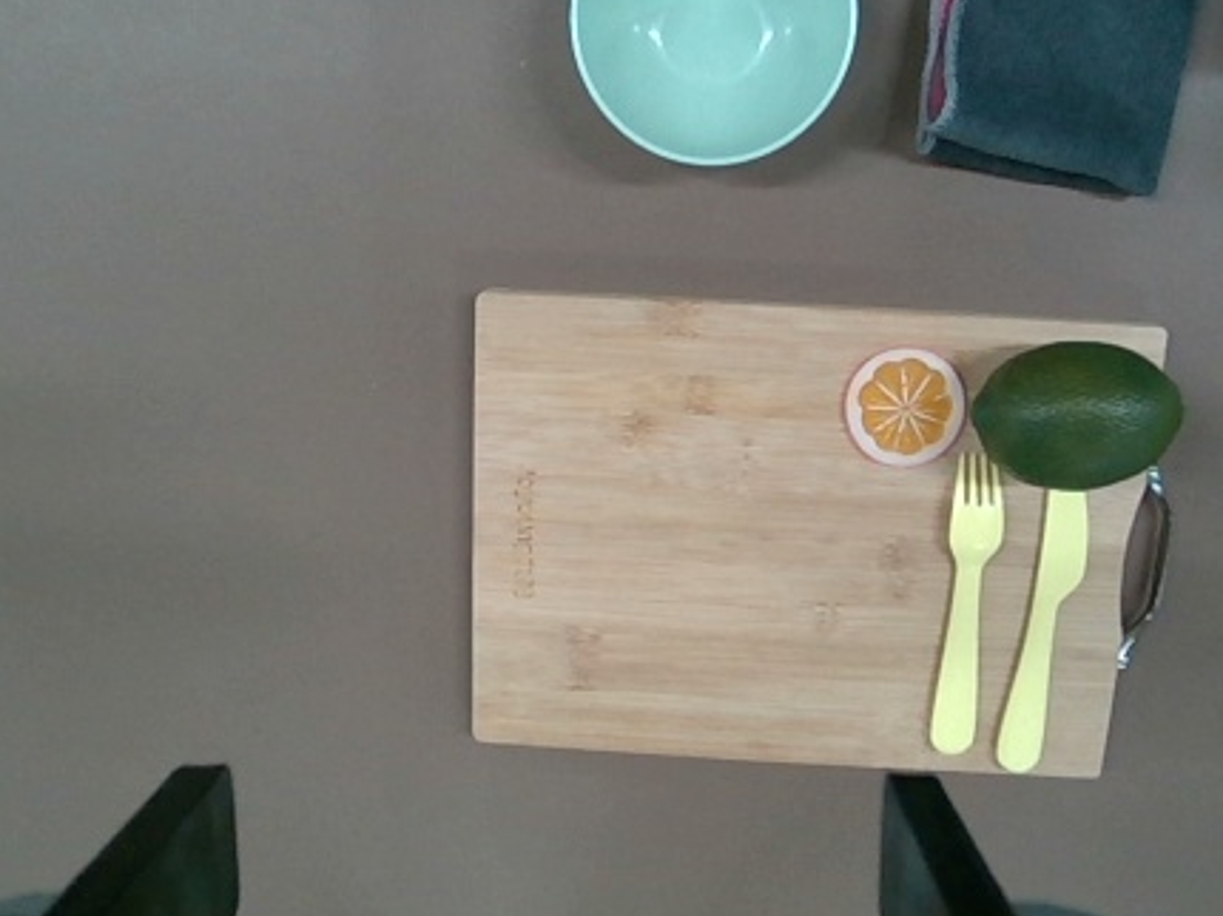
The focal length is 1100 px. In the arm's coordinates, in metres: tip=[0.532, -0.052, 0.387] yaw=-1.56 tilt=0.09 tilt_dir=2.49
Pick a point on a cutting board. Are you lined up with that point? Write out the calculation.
Cutting board: at (706, 581)
Spot straight below the gripper: (656, 376)
Gap right in the image ≈ 0.024 m
Gap up in the image ≈ -0.105 m
Image right, in the arm's axes = (cos(yaw), sin(yaw)) = (cos(-1.56), sin(-1.56)) = (0.011, -1.000)
Image up, in the arm's axes = (-sin(yaw), cos(yaw)) = (1.000, 0.011)
Move = gap right × image right + gap up × image up = 0.024 × (0.011, -1.000) + (-0.105) × (1.000, 0.011) = (-0.105, -0.025) m
Goal = tip + move = (0.532, -0.052) + (-0.105, -0.025) = (0.427, -0.077) m
Distance to move = √((-0.105)² + (-0.025)²) = 0.108 m
Lined up (within 0.02 m)? 0.108 ≥ 0.02, so no
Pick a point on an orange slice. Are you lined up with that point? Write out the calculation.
Orange slice: at (903, 402)
Spot straight below the gripper: (656, 376)
Gap right in the image ≈ 0.118 m
Gap up in the image ≈ -0.012 m
Image right, in the arm's axes = (cos(yaw), sin(yaw)) = (cos(-1.56), sin(-1.56)) = (0.011, -1.000)
Image up, in the arm's axes = (-sin(yaw), cos(yaw)) = (1.000, 0.011)
Move = gap right × image right + gap up × image up = 0.118 × (0.011, -1.000) + (-0.012) × (1.000, 0.011) = (-0.011, -0.118) m
Goal = tip + move = (0.532, -0.052) + (-0.011, -0.118) = (0.521, -0.170) m
Distance to move = √((-0.011)² + (-0.118)²) = 0.119 m
Lined up (within 0.02 m)? 0.119 ≥ 0.02, so no
